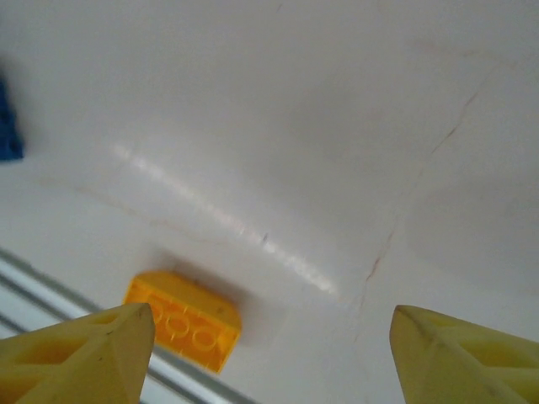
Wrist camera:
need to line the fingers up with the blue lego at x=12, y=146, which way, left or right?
I'd say left.
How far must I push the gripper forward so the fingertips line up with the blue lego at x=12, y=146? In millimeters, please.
I'd say 100 mm.
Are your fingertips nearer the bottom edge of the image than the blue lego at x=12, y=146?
Yes.
